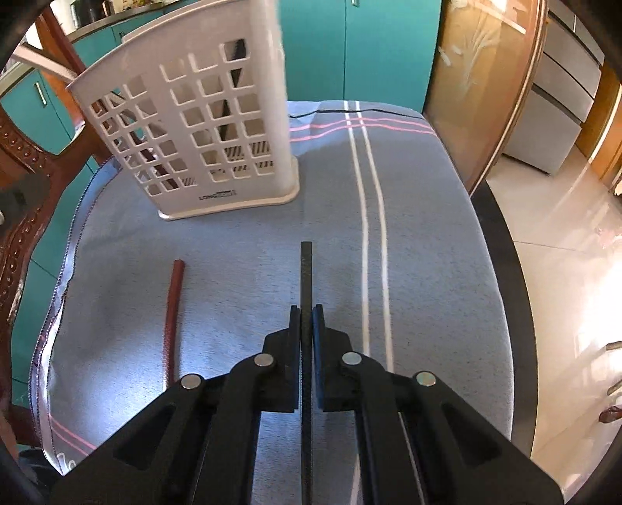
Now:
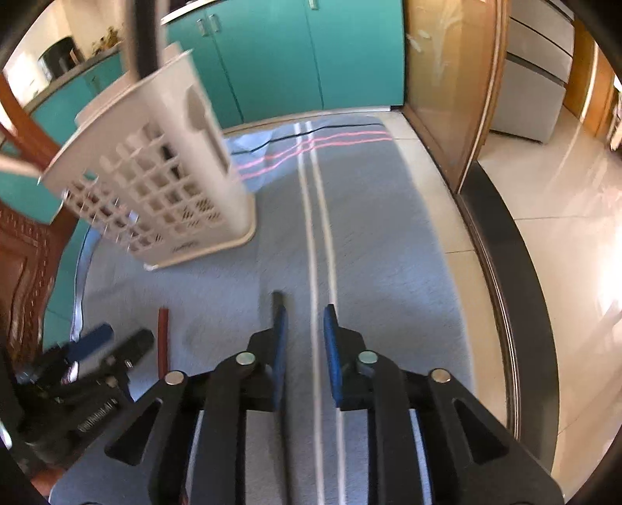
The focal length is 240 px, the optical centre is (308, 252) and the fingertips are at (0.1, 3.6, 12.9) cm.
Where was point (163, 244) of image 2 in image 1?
[194, 189]
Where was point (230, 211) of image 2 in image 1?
[283, 163]
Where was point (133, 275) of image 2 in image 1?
[144, 223]
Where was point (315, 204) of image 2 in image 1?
[368, 176]
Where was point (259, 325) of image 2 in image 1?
[298, 289]
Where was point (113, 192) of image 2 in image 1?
[156, 115]
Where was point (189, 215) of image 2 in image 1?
[237, 158]
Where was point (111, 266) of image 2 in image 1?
[119, 211]
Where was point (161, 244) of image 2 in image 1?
[190, 189]
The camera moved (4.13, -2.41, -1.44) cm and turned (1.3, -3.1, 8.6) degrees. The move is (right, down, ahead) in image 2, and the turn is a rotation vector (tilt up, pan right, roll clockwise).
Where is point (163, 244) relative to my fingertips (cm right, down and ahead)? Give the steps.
Match in image 1: (194, 189)
Lens distortion: too large to triangulate
Depth ~ 17.3 cm
Right of the camera ~ -12.0 cm
Down from the camera ~ -0.7 cm
Offset = (right, down, depth) - fingertips = (-12.0, -0.7, 17.3) - (0.1, 3.6, 12.9) = (-12.1, -4.3, 4.4) cm
Would the fingertips close on that exact spot? no
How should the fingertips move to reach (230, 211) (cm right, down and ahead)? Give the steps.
Match in image 1: (283, 163)
Lens distortion: small
With the camera's turn undone = (283, 163) rotated by (-1.3, 3.1, -8.6) degrees = (284, 173)
Parallax in x = 284 - 230 = 54 px
Pixels from centre = 284 - 308 = -24 px
Depth = (focal length * move right - pixels from centre * move ahead) / parallax = (240 * 4.13 - (-24) * (-1.44)) / 54 = (991.2 - 34.56) / 54 = 956.64 / 54 = 17.7 cm
Right of the camera ~ -6.0 cm
Down from the camera ~ -3.2 cm
Offset = (right, down, depth) - fingertips = (-6.0, -3.2, 17.7) - (0.1, 3.6, 12.9) = (-6.1, -6.8, 4.8) cm
Would the fingertips close on that exact spot? no
